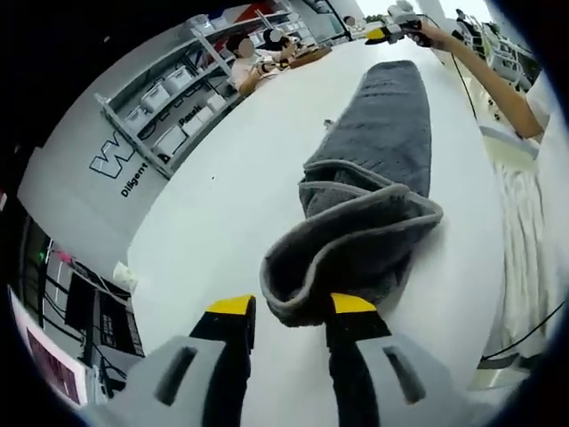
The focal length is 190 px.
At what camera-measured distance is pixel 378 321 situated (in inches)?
2.78

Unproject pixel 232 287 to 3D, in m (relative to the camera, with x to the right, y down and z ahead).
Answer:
(-0.074, 0.100, 0.230)

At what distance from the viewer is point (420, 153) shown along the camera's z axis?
0.618ft

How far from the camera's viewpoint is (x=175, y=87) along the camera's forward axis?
1536 mm

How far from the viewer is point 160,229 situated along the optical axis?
0.518m

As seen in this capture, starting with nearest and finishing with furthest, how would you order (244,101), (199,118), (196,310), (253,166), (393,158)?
(393,158)
(196,310)
(253,166)
(244,101)
(199,118)

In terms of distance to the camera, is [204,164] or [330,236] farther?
[204,164]

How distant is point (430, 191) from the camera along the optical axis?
16.5 cm

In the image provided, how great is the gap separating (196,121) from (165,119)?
1.951 feet

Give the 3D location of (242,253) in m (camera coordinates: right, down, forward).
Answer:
(-0.066, 0.057, 0.260)

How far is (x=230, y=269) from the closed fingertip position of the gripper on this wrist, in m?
0.154

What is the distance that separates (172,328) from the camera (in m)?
0.239

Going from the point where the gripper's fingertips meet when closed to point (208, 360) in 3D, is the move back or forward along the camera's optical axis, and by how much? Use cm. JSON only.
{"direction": "back", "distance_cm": 7.7}

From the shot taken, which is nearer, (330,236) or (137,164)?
(330,236)

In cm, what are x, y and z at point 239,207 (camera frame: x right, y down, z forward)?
(-8.6, -1.0, 32.8)

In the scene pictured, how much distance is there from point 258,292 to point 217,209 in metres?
0.220

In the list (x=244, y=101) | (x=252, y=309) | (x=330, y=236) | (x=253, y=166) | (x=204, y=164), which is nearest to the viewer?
(x=252, y=309)

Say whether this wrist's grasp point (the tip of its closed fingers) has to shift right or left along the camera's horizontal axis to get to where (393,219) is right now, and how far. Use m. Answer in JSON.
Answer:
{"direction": "right", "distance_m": 0.089}

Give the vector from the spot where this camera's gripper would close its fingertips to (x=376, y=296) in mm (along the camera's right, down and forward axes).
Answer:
(78, 21, 11)

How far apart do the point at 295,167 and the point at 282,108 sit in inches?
13.87

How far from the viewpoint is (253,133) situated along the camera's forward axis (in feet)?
1.735

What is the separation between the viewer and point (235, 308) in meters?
0.090

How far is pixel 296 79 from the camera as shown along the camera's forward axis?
77.7 cm

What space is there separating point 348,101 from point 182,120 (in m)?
2.735

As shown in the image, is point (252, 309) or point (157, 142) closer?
point (252, 309)

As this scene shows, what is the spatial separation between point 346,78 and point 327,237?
0.601 meters

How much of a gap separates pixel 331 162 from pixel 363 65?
62.9cm
